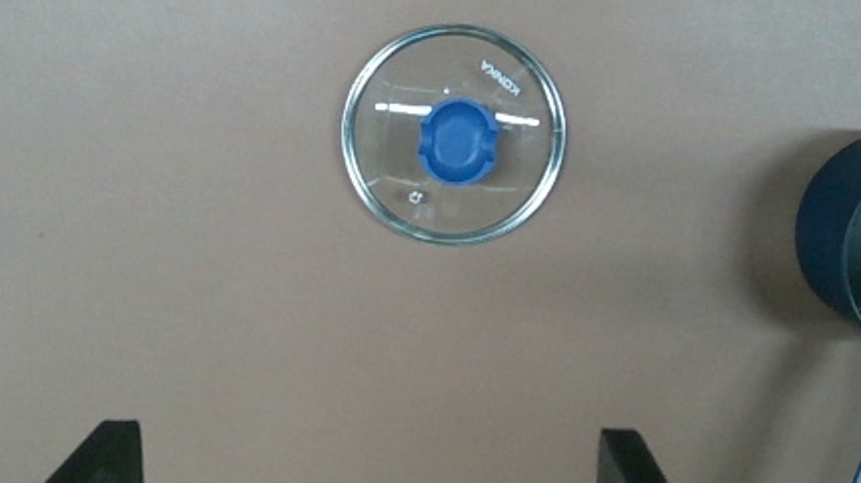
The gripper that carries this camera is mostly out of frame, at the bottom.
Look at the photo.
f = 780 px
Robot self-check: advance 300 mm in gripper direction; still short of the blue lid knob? Yes
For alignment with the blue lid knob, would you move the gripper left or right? Right
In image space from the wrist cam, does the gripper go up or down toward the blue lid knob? Up
